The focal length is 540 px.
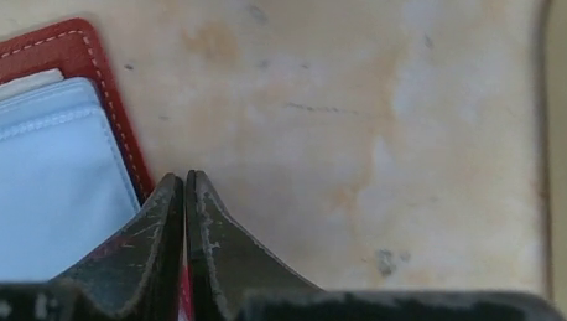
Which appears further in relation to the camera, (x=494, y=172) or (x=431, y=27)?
(x=494, y=172)

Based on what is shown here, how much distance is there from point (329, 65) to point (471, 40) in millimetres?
41

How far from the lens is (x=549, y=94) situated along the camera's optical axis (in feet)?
0.529

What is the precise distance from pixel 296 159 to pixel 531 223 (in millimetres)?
82

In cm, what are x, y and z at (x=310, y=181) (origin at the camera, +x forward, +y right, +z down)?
(16.0, 0.7, 0.6)

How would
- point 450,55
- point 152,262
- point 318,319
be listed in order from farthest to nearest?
point 450,55 > point 152,262 > point 318,319

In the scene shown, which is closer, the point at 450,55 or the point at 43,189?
the point at 43,189

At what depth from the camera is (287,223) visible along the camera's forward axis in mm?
163

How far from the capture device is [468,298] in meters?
0.037

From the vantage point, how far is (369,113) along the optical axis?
0.158 meters

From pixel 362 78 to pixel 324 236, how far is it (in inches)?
1.92

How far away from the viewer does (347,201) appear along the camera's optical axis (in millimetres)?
166

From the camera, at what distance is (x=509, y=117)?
0.170m

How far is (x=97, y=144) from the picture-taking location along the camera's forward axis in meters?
0.136

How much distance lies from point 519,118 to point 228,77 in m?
0.089

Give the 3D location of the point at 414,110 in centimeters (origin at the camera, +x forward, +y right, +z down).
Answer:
(16.1, 3.7, -1.5)

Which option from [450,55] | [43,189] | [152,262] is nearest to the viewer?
[152,262]

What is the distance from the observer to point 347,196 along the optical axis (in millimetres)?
165

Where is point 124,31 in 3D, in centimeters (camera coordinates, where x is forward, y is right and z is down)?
(13.2, -4.1, -3.3)

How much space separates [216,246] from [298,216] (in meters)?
0.072

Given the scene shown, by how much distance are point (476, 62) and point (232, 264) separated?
0.108m

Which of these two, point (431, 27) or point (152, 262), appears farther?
point (431, 27)

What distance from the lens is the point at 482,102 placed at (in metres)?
0.166
